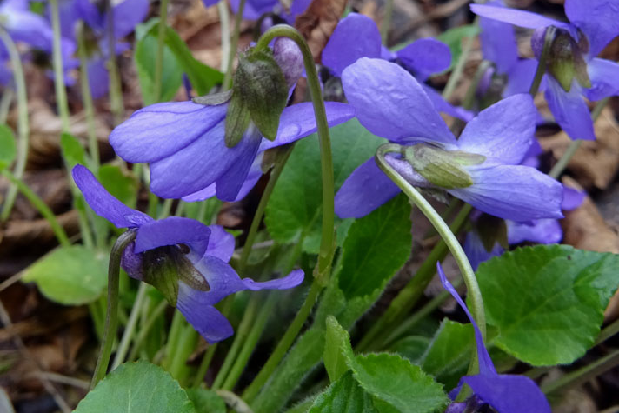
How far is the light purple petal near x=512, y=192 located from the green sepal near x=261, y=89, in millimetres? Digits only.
25
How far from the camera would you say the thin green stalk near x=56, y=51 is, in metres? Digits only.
0.149
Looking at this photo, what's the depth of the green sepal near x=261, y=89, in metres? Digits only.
0.087
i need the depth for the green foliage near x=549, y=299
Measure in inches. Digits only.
4.1
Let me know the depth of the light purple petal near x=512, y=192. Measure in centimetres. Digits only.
9.2
